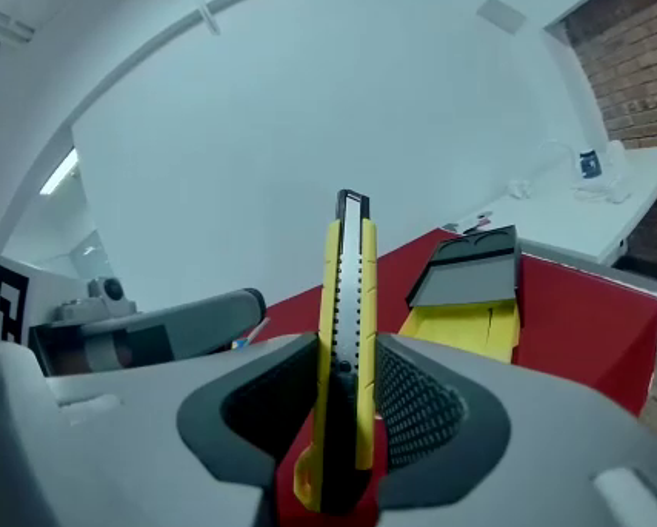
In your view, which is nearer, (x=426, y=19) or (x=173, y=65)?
(x=426, y=19)

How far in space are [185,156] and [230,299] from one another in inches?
44.68

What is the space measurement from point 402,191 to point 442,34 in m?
0.833

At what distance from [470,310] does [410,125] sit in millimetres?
808

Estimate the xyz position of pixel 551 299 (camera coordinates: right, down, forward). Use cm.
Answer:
(40.6, 8.4, 32.3)

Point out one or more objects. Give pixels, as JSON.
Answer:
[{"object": "white side table", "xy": [611, 201]}]

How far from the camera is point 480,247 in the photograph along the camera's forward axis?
46.2cm

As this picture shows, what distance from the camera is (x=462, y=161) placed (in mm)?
861

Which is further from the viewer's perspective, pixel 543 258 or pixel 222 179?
pixel 222 179

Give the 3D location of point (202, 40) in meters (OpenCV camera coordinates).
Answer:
(-0.681, -1.074, 0.788)

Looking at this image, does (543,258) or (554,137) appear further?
(554,137)

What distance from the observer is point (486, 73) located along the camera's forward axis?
2.405 feet

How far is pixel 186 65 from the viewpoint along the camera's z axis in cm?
82.7

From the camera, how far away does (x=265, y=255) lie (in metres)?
1.032

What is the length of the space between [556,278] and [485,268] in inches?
6.10

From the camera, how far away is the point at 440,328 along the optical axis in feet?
1.427

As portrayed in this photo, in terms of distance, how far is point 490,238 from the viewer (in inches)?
18.33

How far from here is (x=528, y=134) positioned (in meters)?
0.791
